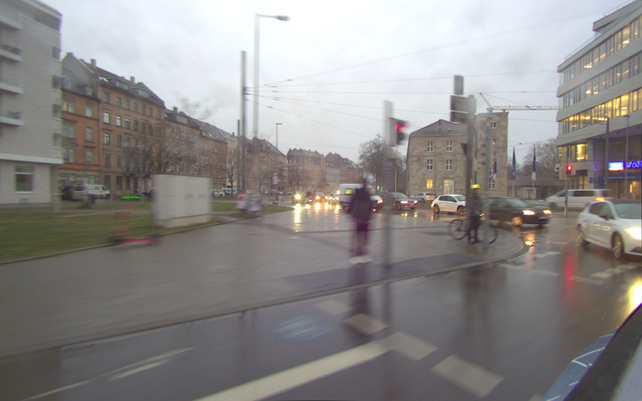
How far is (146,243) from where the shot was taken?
8.43 meters

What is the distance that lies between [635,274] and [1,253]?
45.9 ft

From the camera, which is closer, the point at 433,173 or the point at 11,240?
the point at 11,240

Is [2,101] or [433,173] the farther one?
[433,173]

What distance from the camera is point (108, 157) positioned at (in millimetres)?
57313

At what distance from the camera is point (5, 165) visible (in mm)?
29459

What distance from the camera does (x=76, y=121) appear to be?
168 ft

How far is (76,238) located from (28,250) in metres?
1.95

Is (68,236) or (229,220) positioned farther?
(229,220)

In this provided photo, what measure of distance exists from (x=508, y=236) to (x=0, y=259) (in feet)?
46.2

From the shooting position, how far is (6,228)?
1137cm

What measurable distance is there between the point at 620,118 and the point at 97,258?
5051cm

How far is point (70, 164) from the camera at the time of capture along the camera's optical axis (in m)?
50.4

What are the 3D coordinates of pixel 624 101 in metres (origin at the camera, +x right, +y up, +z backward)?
(34.45, 10.26, -37.21)

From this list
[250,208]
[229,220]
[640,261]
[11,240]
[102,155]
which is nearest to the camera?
[640,261]

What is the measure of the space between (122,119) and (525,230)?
214 ft

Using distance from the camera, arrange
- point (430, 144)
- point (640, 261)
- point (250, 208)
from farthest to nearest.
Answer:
point (430, 144)
point (250, 208)
point (640, 261)

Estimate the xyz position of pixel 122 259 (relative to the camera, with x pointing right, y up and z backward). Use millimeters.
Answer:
(-3884, -1206, -6656)

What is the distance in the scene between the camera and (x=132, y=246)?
316 inches

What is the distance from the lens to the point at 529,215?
53.2ft

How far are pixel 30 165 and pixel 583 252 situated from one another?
1624 inches

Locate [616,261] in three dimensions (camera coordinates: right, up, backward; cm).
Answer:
(753, -157, -834)

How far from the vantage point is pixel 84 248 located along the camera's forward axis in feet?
24.5
